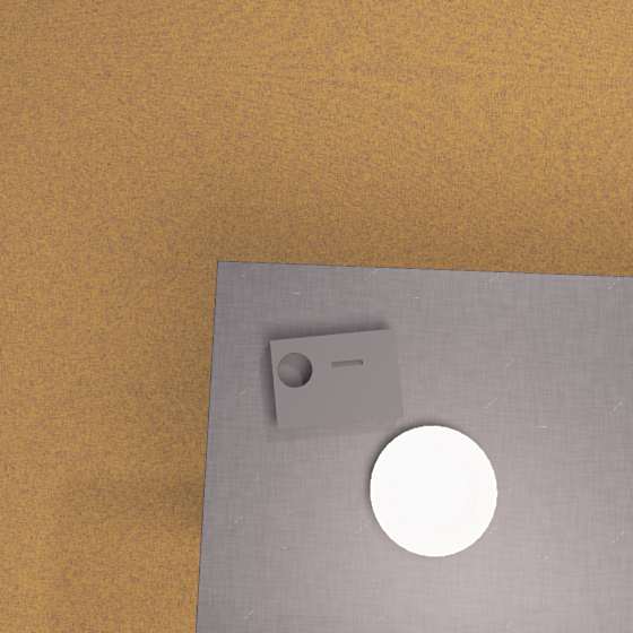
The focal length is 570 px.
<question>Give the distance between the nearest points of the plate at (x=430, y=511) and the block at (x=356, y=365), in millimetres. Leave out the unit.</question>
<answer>23</answer>
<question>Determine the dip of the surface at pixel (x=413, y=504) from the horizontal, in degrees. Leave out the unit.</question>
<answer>0</answer>
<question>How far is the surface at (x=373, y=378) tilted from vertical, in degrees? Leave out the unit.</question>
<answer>90</answer>
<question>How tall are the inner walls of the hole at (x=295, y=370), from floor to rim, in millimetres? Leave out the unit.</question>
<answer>25</answer>
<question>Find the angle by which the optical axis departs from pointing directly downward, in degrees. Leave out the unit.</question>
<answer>7</answer>
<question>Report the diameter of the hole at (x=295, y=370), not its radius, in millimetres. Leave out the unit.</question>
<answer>52</answer>
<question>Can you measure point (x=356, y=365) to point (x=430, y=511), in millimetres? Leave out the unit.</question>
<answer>242</answer>
